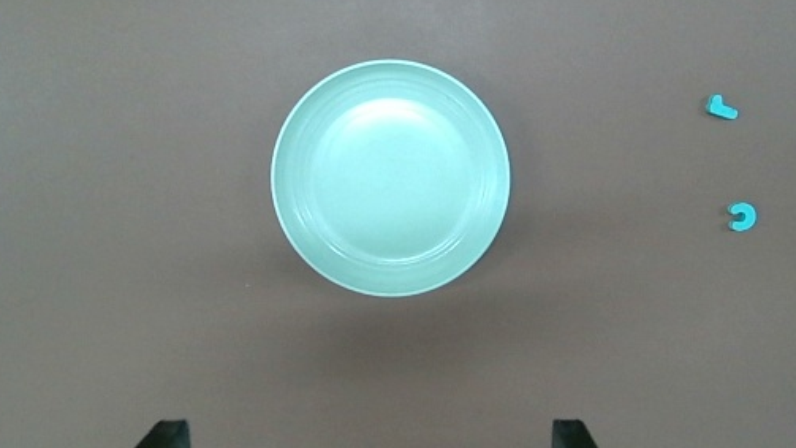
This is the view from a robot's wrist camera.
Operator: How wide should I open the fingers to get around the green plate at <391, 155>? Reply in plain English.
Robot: The estimated width of the green plate at <391, 155> is 0.195 metres.
